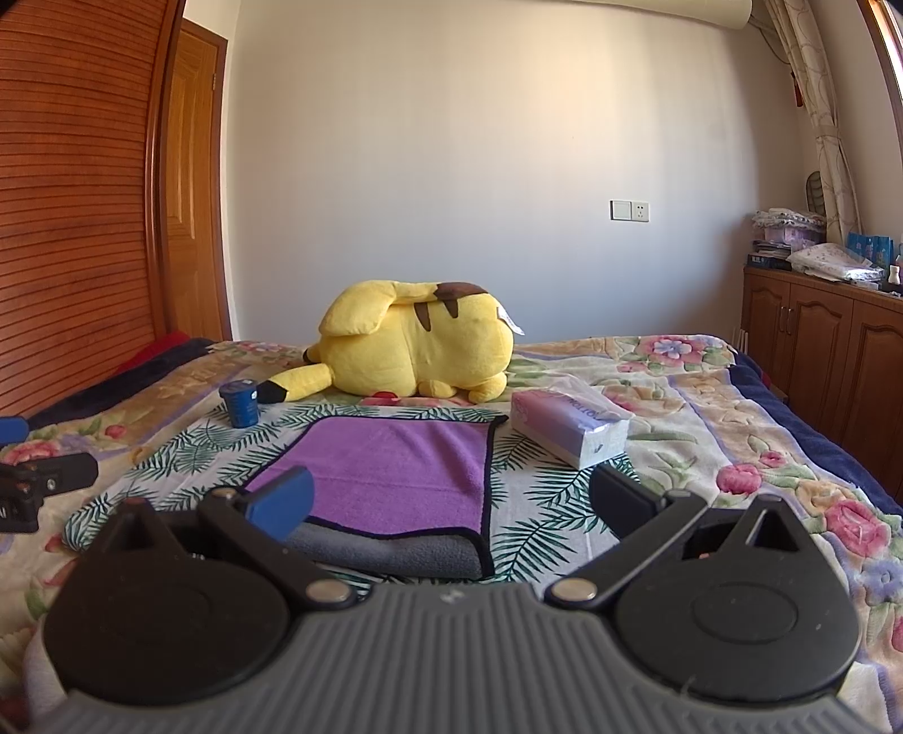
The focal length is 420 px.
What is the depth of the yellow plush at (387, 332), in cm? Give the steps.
True size ~ 21.3 cm
Edges: (387, 280), (387, 391)
Apparent size = 391 - 280 = 111 px
Depth = focal length * true size / apparent size = 420 * 21.3 / 111 = 80.6 cm
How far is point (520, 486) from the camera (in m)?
0.46
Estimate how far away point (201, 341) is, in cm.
101.3
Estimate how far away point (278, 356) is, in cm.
102.6
